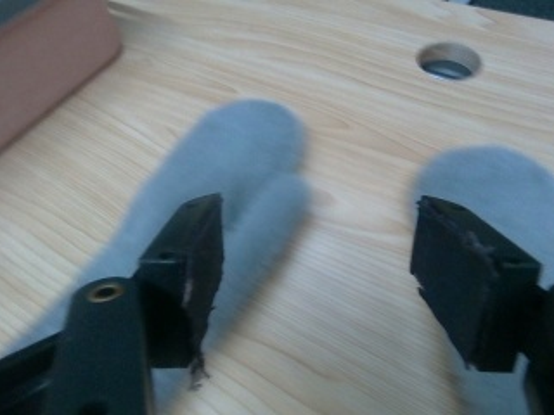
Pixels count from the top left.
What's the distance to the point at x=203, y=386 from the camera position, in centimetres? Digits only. 18.8
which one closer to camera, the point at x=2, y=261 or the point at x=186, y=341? point at x=186, y=341
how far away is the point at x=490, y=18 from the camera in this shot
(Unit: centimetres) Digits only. 32.9
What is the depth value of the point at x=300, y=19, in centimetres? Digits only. 35.6
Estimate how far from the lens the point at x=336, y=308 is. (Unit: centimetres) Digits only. 20.3
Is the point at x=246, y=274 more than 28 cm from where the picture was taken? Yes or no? no
